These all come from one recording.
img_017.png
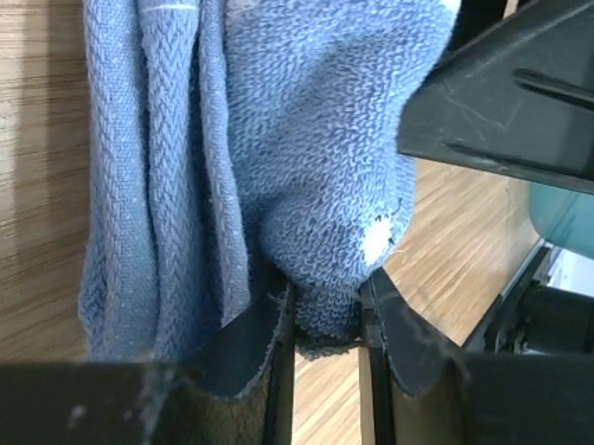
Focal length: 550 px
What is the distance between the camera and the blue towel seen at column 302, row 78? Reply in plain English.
Somewhere near 115 millimeters.
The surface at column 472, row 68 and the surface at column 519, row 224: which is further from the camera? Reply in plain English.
It's the surface at column 519, row 224.
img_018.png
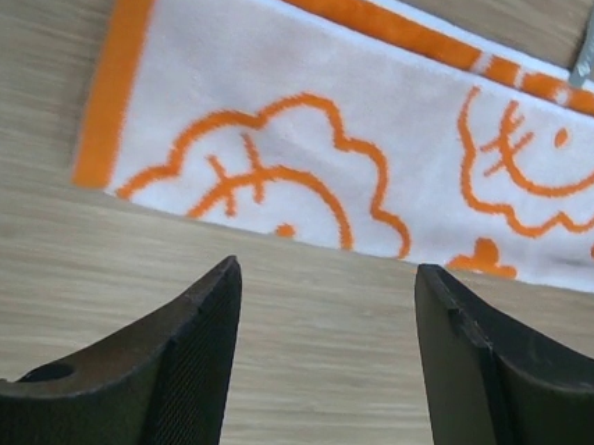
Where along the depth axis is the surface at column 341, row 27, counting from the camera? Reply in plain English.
Roughly 257 millimeters.
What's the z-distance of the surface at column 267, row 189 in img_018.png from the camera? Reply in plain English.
Its depth is about 285 millimeters.
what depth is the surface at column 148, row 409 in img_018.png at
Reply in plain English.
That's 75 millimeters.
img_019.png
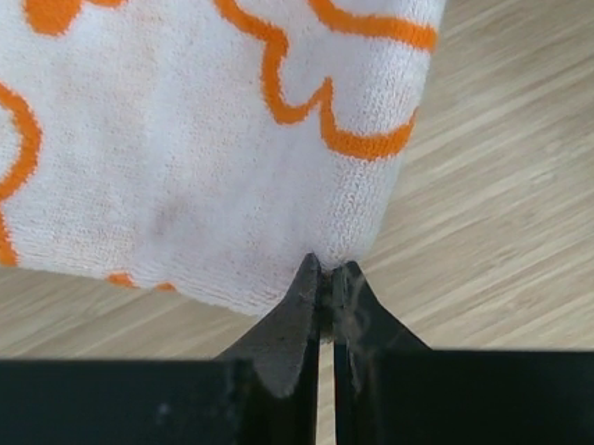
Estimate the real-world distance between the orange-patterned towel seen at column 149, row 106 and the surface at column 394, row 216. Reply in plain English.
I'd say 98 millimeters.
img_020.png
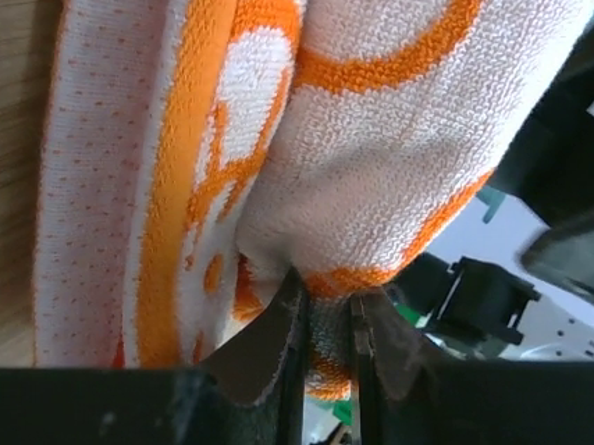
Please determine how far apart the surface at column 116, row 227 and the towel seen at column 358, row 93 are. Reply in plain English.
Around 54 millimeters.
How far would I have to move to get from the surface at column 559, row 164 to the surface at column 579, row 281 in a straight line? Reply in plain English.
Best guess: 84 millimeters.
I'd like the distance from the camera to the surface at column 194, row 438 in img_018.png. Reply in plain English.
Maybe 99 millimeters.
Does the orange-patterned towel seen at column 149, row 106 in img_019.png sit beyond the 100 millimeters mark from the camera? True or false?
True
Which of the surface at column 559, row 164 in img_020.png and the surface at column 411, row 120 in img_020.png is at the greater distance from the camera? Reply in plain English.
My answer is the surface at column 559, row 164 in img_020.png.
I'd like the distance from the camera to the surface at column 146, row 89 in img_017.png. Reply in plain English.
It's roughly 112 millimeters from the lens.
